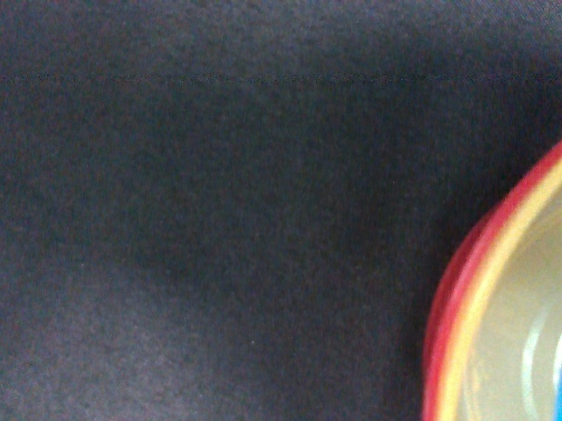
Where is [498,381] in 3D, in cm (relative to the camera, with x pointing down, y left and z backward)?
(3.9, -4.9, -12.2)

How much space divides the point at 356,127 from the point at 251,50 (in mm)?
31

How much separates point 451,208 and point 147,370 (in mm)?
81

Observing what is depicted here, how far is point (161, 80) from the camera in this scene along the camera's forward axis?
0.126 meters

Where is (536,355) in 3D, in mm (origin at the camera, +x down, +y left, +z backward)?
(33, -57, -122)

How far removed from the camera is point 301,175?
126 mm

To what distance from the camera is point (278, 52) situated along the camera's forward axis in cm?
12.5

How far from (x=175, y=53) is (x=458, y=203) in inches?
2.95

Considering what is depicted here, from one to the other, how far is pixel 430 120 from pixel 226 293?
2.48 inches

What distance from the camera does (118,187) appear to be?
126 mm

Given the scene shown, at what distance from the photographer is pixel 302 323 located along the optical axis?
126mm

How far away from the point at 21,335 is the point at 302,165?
7.7 centimetres

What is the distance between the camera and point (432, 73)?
0.411ft

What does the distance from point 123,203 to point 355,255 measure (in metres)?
0.056

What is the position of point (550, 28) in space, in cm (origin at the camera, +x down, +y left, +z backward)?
(-4.2, -6.2, -12.5)

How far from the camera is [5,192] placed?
126 mm

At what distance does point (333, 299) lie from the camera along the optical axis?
0.126 metres

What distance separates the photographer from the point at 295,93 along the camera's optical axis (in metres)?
0.126
